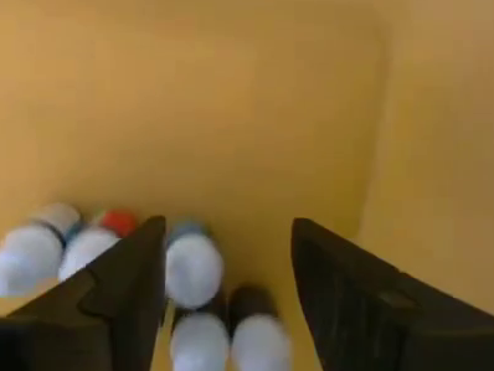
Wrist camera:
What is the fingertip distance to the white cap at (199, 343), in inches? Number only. 1.4
